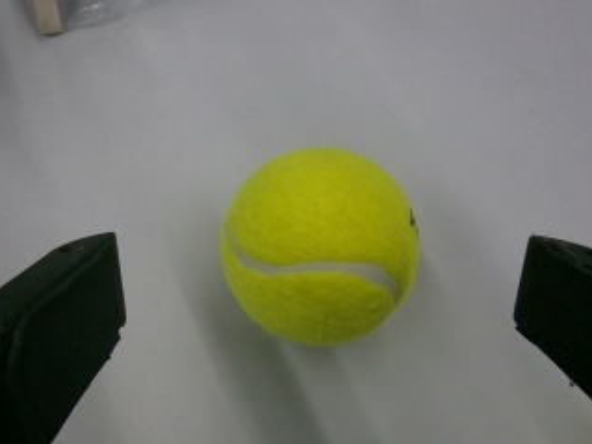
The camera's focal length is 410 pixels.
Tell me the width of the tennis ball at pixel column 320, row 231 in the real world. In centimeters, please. 6.0
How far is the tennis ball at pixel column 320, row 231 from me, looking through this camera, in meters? 0.108
